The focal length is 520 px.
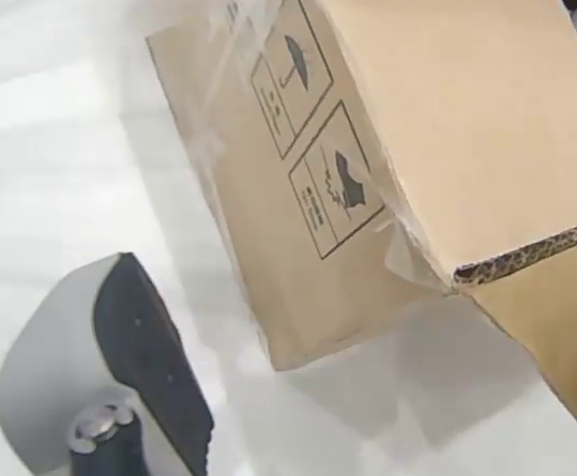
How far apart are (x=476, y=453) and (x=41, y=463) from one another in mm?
257

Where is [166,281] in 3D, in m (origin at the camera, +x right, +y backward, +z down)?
(-0.058, -0.263, 0.022)

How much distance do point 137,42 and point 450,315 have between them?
238 millimetres

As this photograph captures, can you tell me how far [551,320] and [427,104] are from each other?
0.066 meters

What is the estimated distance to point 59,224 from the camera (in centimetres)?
25.9

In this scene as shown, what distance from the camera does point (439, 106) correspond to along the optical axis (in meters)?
0.139

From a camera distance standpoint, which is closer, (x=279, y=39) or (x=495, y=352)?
(x=279, y=39)

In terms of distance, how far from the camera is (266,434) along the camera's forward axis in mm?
250

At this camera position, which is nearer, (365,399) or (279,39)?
(279,39)

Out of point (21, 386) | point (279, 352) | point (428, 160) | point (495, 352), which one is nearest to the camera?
point (21, 386)

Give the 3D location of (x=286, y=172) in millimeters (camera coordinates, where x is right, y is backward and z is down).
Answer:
(0, -187, -23)

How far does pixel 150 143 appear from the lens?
0.287m

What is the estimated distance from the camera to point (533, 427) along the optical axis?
0.296 metres

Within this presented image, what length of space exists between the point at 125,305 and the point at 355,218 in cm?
7.0

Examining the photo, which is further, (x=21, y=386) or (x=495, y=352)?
(x=495, y=352)

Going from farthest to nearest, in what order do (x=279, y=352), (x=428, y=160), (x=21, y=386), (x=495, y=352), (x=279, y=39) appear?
(x=495, y=352), (x=279, y=352), (x=279, y=39), (x=428, y=160), (x=21, y=386)

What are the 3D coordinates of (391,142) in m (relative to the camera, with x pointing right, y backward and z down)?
(0.026, -0.131, -0.025)

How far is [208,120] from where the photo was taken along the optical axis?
244mm

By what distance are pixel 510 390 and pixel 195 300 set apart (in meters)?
0.199

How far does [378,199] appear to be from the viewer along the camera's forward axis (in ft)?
0.451

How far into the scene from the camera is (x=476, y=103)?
0.143 meters

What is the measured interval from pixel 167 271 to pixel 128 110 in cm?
8.9

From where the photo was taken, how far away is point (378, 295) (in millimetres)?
153
